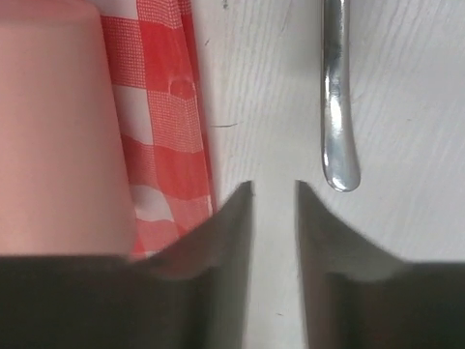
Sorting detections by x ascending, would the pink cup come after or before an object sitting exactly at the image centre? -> Before.
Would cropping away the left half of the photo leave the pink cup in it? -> No.
